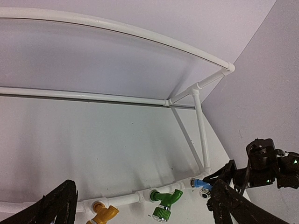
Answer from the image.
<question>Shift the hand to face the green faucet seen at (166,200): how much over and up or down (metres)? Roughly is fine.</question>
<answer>Right 0.05 metres; down 0.24 metres.</answer>
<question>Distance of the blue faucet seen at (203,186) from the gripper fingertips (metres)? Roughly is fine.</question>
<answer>About 0.39 metres.</answer>
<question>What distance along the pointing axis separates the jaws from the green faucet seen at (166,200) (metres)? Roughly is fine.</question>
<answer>About 0.14 metres.</answer>
